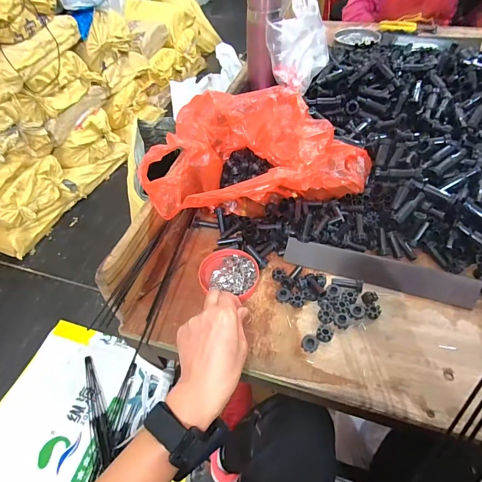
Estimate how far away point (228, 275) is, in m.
0.450
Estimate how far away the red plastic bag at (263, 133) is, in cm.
48.9
